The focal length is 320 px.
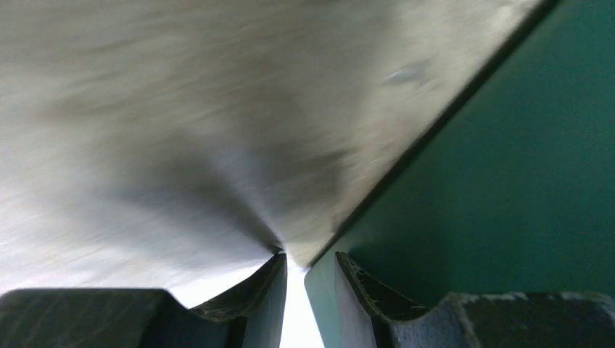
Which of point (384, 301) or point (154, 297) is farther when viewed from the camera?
point (384, 301)

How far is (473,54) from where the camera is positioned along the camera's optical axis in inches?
2.90

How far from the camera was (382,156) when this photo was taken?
99mm

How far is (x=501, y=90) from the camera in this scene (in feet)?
0.261

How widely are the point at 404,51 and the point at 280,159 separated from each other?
0.123 ft

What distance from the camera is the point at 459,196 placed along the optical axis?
9.1 centimetres

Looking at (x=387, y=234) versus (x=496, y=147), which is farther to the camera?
(x=387, y=234)

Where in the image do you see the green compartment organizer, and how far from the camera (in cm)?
(508, 182), 8.0 cm

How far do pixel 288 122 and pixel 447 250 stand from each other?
0.063 metres

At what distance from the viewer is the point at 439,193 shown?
9.7 centimetres

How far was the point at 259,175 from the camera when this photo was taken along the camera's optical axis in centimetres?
8.3

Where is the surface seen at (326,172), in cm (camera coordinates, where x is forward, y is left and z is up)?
(9.4, -0.4, 0.2)

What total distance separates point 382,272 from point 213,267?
65mm

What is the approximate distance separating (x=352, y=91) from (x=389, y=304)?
54mm

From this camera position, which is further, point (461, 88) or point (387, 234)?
point (387, 234)

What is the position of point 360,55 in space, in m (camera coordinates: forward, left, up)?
(0.061, -0.009, 0.024)

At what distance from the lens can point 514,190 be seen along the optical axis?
0.078 m

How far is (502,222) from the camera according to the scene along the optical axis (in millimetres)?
81
